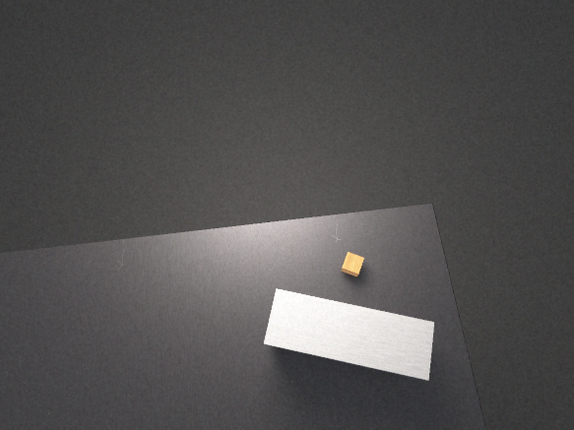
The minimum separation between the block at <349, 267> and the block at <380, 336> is 0.059 m.
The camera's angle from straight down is 18°.
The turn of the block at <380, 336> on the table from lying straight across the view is 13°.
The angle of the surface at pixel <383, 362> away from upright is 90°.
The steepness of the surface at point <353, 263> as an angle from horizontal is 0°.
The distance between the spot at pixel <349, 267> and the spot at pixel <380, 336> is 0.140 m.
